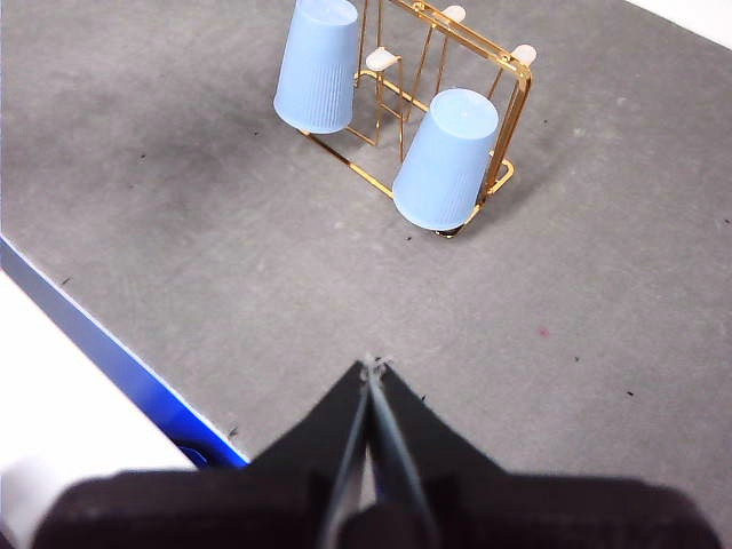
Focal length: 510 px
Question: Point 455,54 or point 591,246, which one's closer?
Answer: It's point 591,246.

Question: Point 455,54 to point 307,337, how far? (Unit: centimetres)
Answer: I get 41.7 centimeters.

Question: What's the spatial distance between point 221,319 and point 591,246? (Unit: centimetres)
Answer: Approximately 37.4 centimeters.

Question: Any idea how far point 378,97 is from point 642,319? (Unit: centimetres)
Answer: Looks like 37.1 centimeters.

